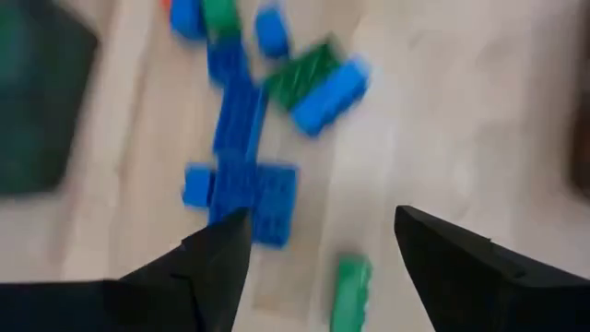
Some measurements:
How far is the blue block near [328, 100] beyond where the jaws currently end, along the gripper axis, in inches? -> Roughly 5 inches.
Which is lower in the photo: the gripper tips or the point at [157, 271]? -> The point at [157, 271] is lower in the photo.
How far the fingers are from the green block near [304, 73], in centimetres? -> Roughly 16 centimetres.
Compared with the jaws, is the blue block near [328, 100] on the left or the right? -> Right.
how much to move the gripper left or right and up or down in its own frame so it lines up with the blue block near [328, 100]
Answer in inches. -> 1 inch right and 1 inch up.
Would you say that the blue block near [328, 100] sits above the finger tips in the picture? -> Yes.
